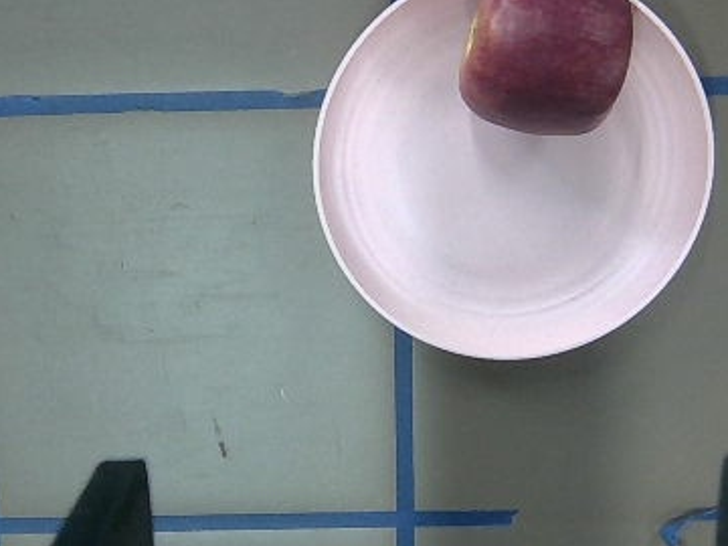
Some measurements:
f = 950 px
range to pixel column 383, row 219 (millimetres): 490
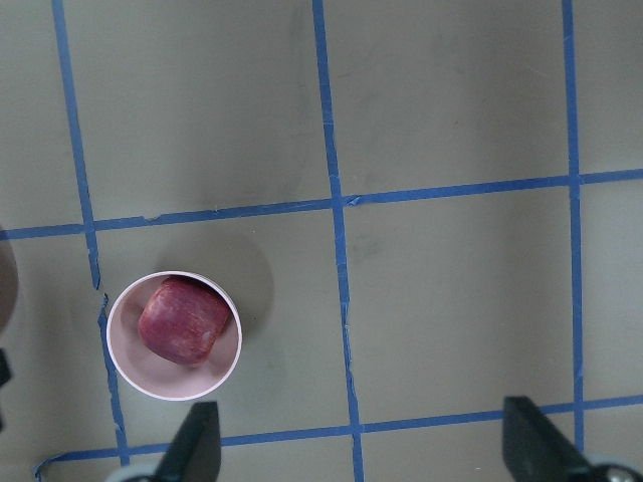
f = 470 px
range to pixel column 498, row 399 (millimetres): 493
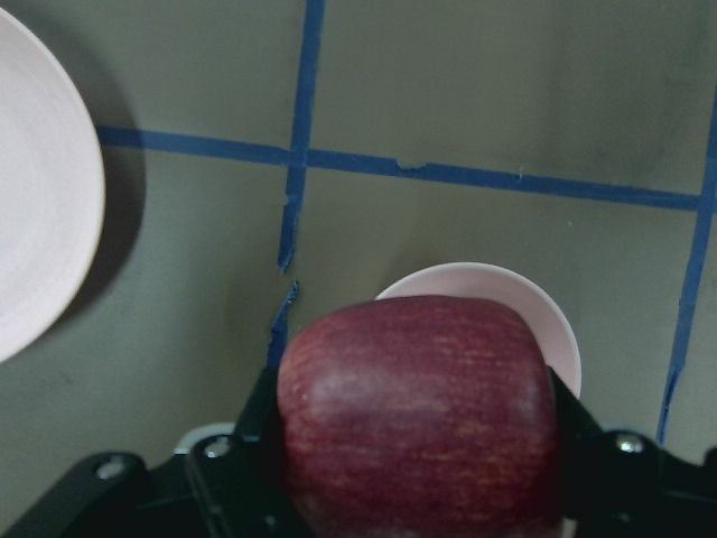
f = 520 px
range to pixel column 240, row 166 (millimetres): 284
